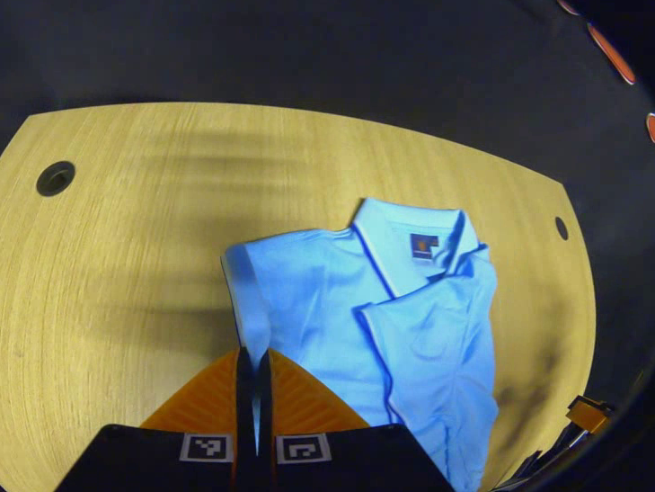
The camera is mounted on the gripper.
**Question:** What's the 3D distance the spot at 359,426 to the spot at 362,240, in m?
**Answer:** 0.227 m

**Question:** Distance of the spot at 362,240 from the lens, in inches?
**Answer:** 11.6 in

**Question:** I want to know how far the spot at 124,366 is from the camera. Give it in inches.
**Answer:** 7.4 in

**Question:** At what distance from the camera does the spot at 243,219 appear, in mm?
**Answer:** 279 mm

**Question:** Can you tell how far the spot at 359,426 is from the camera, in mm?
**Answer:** 83 mm

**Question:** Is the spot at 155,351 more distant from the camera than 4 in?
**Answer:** yes

